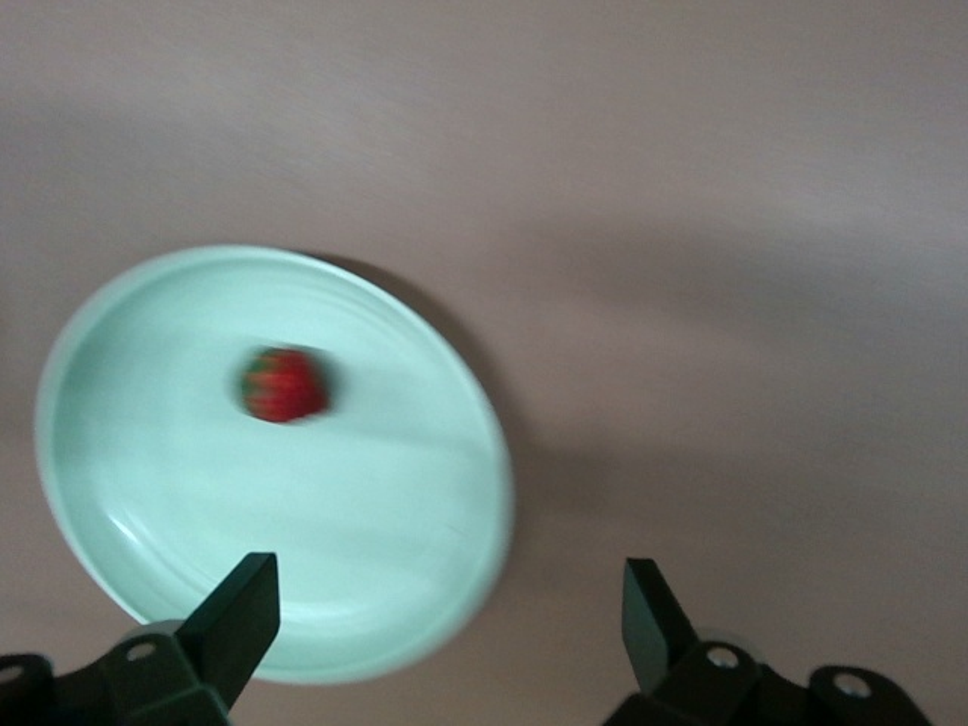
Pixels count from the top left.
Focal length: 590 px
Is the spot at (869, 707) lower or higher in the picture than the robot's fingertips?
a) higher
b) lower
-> b
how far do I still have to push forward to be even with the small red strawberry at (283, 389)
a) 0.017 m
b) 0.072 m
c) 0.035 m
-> b
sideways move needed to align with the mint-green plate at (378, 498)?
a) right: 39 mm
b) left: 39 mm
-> b
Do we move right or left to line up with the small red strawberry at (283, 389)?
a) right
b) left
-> b
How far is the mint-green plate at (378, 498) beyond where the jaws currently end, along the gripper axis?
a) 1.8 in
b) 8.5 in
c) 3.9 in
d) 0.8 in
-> c
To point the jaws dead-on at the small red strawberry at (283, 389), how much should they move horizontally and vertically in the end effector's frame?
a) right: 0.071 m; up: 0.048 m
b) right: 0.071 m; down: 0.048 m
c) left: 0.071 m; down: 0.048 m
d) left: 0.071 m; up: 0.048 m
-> d
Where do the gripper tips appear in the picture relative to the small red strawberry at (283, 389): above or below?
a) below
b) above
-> a
